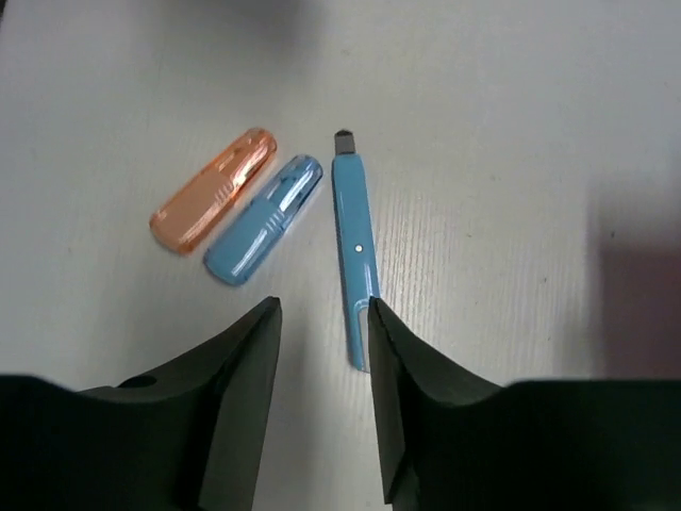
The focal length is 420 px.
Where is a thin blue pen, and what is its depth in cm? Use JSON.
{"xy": [355, 245], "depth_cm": 23.5}
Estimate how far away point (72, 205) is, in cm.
22.9
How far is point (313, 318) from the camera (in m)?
0.233
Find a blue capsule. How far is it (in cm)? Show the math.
Pixel: (264, 218)
Opposite edges: (217, 277), (315, 158)
Apparent size = √((315 − 217)² + (277 − 158)²) = 154 px
Physical size ≈ 8.7 cm
Distance from the camera = focal length × physical size / apparent size = 420 × 8.7 / 154 = 23.7 cm
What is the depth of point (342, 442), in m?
0.224
